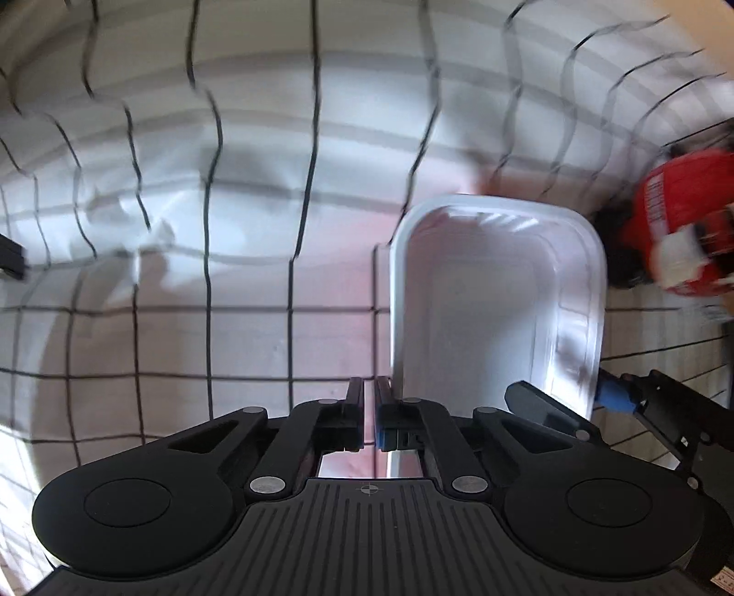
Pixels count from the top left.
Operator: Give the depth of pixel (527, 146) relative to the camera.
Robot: about 157 mm
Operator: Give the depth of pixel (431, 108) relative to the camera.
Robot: about 132 mm
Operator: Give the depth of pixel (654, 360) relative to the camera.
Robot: about 220 mm
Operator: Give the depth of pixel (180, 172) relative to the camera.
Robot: about 140 mm
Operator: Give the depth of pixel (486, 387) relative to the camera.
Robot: about 170 mm
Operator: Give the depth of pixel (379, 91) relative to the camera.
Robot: about 127 mm
